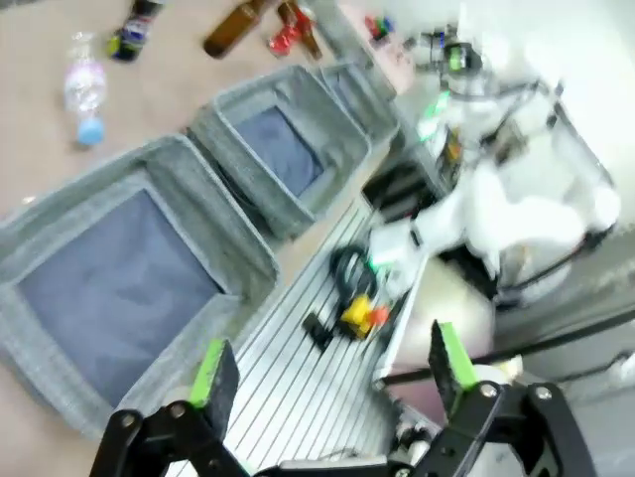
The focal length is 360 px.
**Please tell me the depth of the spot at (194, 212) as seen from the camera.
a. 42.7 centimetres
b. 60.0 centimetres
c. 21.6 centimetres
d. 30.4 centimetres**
a. 42.7 centimetres

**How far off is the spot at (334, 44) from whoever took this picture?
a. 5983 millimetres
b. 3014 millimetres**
b. 3014 millimetres

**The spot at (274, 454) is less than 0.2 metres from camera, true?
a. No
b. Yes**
a. No

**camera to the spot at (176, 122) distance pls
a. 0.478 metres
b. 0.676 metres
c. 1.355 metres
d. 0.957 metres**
a. 0.478 metres

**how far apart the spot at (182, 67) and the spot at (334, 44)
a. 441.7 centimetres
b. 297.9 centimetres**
b. 297.9 centimetres

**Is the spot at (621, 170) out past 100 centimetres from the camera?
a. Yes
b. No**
a. Yes

